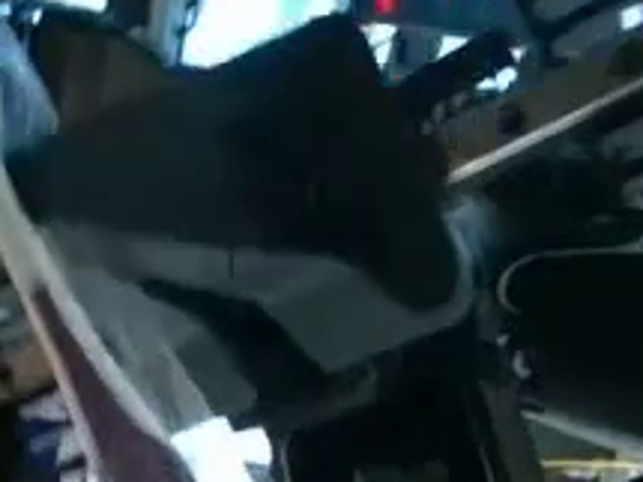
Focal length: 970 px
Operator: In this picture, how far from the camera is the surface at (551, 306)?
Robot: Somewhere near 24.8 cm.
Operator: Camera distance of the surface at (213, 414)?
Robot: 17.2 cm from the camera.
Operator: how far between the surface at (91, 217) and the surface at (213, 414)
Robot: My estimate is 5.0 cm.
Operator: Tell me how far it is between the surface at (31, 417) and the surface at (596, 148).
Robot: 14.3 cm
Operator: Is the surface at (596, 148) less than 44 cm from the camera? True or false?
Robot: True
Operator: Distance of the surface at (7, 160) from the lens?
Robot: Its depth is about 13.4 cm.
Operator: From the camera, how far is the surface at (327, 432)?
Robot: I'd estimate 20.9 cm.
